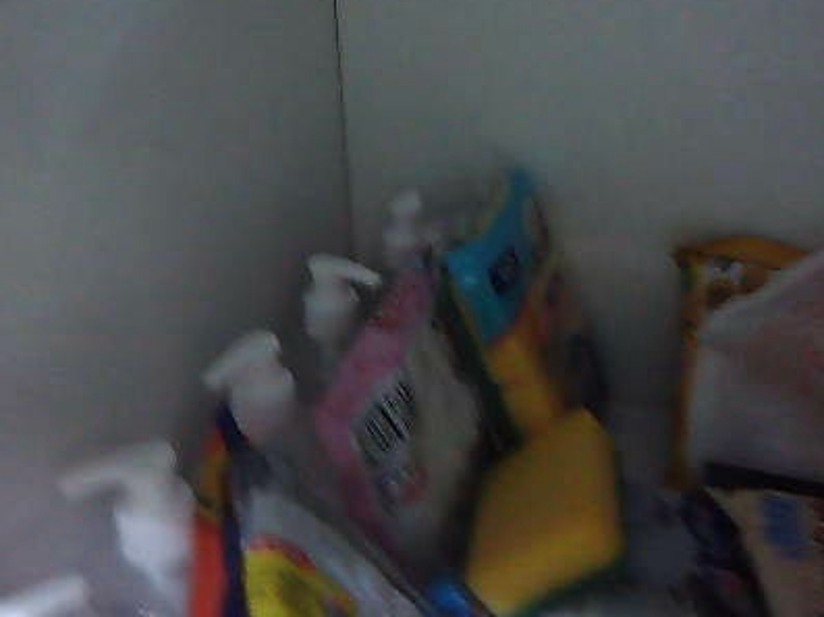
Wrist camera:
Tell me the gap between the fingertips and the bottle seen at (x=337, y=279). About 39.6cm.
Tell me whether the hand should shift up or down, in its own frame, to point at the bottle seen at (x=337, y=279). Down.
